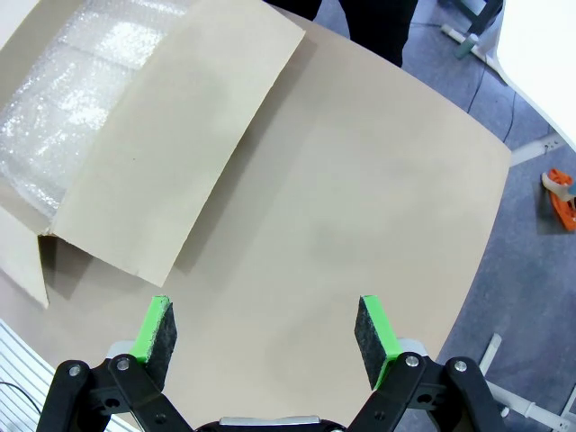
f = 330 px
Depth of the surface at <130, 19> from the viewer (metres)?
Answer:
0.364 metres
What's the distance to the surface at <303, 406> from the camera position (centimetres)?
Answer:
35.0 centimetres
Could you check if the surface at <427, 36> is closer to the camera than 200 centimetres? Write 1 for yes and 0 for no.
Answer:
1
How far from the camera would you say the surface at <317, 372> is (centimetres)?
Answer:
35.7 centimetres
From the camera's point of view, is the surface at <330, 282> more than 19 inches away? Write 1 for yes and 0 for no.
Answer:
0
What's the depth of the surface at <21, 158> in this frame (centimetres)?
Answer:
32.1 centimetres
